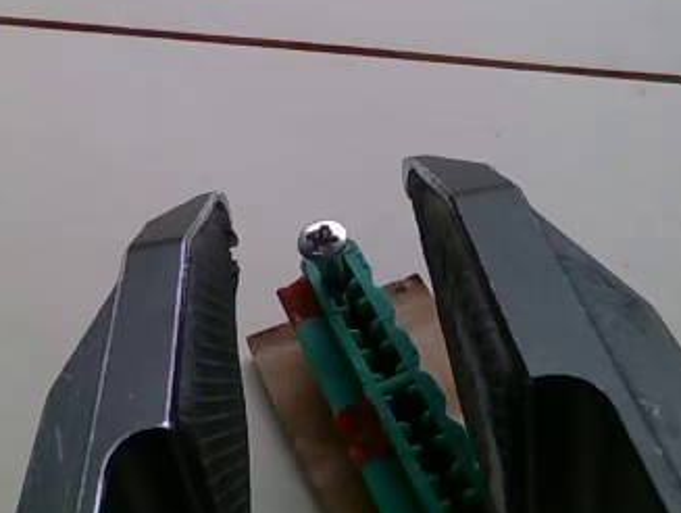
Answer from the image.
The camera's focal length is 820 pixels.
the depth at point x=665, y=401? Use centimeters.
~6.3 centimeters
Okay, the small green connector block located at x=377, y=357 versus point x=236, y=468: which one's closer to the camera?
point x=236, y=468
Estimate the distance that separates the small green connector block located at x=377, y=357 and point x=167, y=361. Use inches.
~1.8 inches
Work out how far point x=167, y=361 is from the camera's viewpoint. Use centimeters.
~6.7 centimeters
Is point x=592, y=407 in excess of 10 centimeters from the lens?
no
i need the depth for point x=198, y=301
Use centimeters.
~7.5 centimeters
